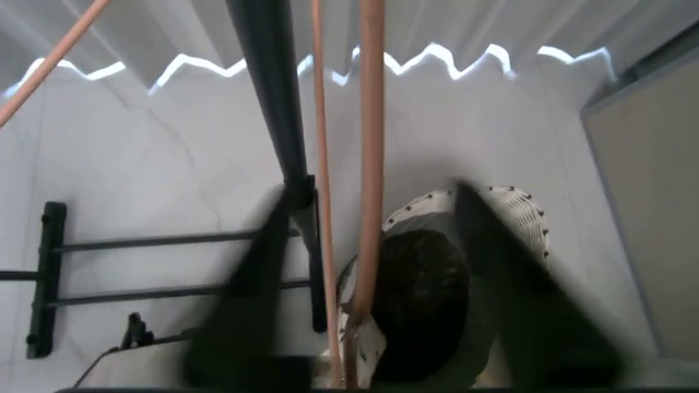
<question>Work out how far point (348, 158) is from the camera's viewpoint. No need to be exact.</question>
<answer>42 inches</answer>
<question>How far is point (261, 137) from me, looking through this camera? No need to be exact.</question>
<answer>42 inches</answer>
<question>Compute the depth of point (594, 224) in camera coordinates. No need to be exact.</question>
<answer>42 inches</answer>
<question>In three-dimensional space, how far apart are point (450, 128) and point (261, 137)? No need to be exact.</question>
<answer>23 inches</answer>
<question>Work out how far point (641, 144) is from the camera's viewpoint. No need to be exact.</question>
<answer>39 inches</answer>
<question>Looking at this photo, what's the depth of point (593, 214)? No need to be exact.</question>
<answer>43 inches</answer>
<question>Depth of point (640, 33) from the viewer? No need to be exact.</question>
<answer>44 inches</answer>
<question>Estimate, in the real 3D scene, the distance from point (593, 214) to point (640, 33). No need to be exact.</question>
<answer>24 inches</answer>
